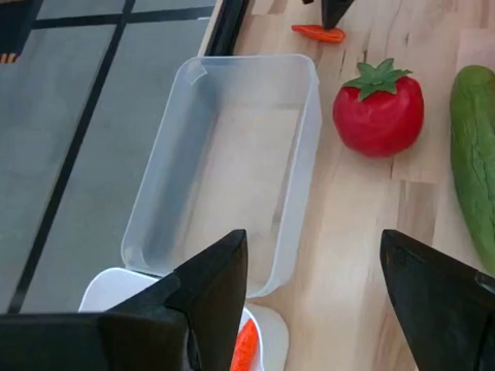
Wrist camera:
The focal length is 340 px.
### For the hand to aim right at the orange carrot seen at (314, 31), up or down according to its camera?
Up.

### For the hand to aim right at the round red toy tomato, up or down according to its camera?
Up.

### what sideways move puts the gripper in line with the round red toy tomato? Use cm. Roughly is fine.
5 centimetres to the right.

### Figure out the distance from the fingertips to the green cucumber. Use cm. Roughly is fine.
16 centimetres.

